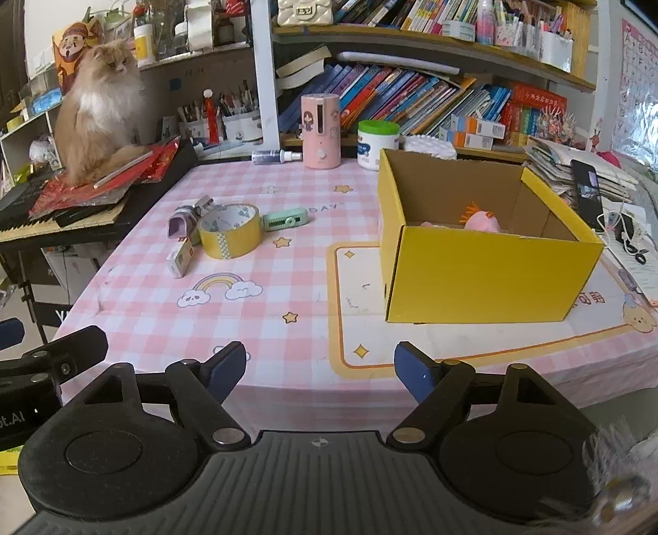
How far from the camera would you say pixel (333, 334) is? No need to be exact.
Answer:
Approximately 0.30m
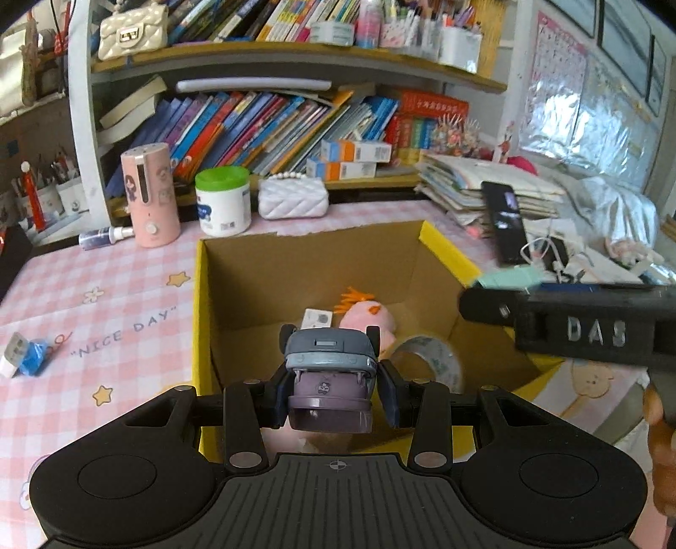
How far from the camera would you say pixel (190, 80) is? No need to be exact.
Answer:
Approximately 0.42m
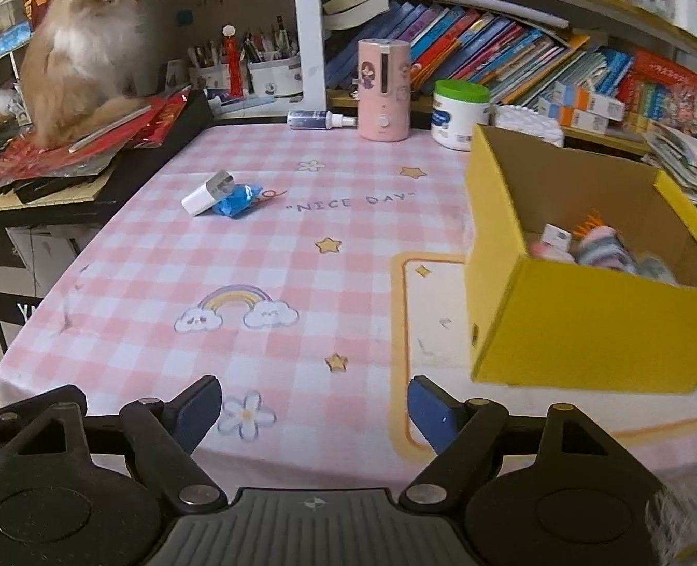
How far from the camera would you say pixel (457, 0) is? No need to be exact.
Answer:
Approximately 0.52m
